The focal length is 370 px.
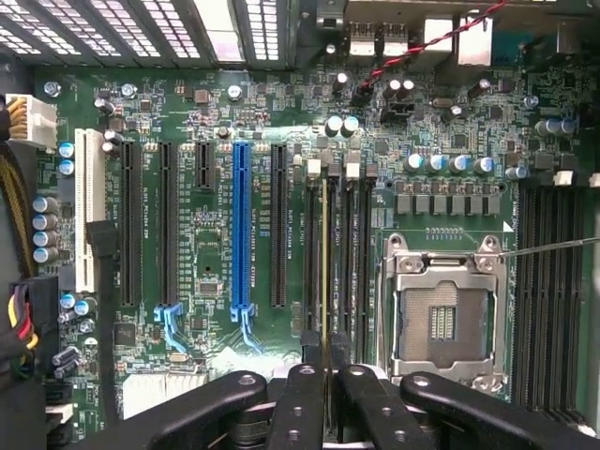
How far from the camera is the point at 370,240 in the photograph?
0.211 meters

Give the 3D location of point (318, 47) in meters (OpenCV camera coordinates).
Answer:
(0.011, -0.100, 0.201)

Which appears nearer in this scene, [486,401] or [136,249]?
[486,401]

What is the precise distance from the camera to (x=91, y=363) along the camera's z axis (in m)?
0.208

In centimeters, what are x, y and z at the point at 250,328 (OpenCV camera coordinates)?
(-2.6, 5.4, 20.0)

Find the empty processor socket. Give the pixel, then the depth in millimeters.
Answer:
(444, 314), 213 millimeters

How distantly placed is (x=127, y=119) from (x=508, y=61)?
0.219 metres

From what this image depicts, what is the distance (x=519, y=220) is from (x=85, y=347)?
261mm

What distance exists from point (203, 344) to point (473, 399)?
0.156 m

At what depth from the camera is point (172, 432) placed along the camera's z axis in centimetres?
7.7

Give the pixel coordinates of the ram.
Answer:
(324, 253)

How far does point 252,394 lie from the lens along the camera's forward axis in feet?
0.309

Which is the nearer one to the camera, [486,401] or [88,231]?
[486,401]

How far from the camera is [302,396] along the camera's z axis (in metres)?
0.093

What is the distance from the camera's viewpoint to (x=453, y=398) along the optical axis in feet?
0.300

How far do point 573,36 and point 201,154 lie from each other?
0.203m

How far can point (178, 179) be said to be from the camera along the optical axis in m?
0.207

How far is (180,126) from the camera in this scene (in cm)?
20.6

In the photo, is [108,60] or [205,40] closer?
[205,40]
